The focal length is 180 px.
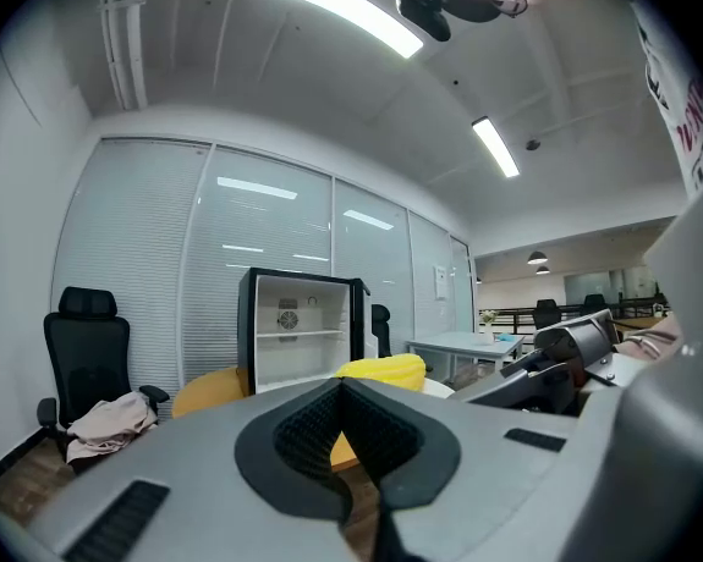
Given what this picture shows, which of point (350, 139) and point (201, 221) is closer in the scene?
point (201, 221)

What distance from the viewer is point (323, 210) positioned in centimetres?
149.4

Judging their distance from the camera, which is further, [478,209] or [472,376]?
[478,209]

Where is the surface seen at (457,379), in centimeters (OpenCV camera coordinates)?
(161.6, 145.9, 236.2)

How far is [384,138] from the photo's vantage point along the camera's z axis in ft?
7.323

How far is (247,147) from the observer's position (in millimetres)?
1157

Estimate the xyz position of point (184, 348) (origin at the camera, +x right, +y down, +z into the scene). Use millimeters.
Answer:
(-969, 387, 794)

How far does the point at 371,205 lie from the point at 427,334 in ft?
5.266

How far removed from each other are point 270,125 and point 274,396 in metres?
2.030

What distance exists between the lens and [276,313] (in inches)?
28.88

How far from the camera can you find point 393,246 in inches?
76.01

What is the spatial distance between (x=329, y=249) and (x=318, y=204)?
402 millimetres

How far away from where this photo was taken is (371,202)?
6.045 feet

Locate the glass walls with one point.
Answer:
[269,237]

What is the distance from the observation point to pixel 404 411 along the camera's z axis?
0.219ft

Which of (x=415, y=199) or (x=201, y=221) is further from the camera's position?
(x=415, y=199)

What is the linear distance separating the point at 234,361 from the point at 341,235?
4.114 ft

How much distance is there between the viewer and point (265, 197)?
1.220 meters
